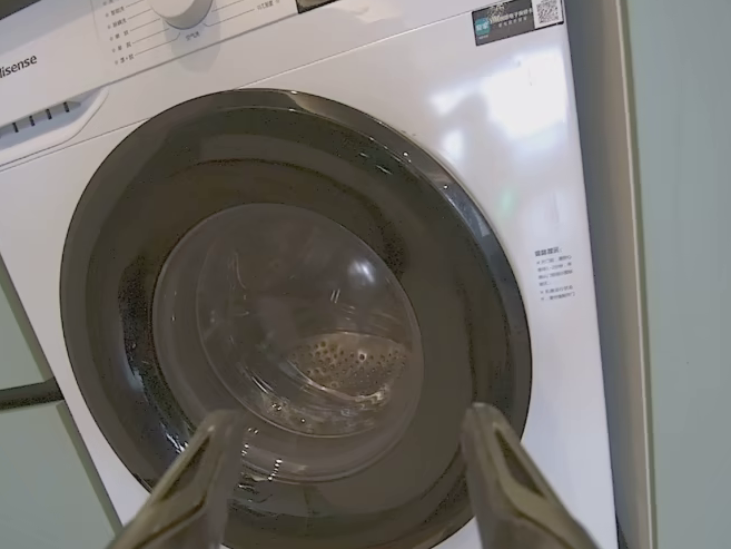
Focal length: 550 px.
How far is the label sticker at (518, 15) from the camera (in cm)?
40.9
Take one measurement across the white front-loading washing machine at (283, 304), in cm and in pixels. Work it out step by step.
True size ≈ 59.3 cm
Opposite edges: (34, 327), (591, 276)
Size in pixels = √((591 - 34)² + (327 - 276)²) = 559 px
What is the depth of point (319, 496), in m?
0.595
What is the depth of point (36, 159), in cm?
54.6
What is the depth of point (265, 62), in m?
0.476
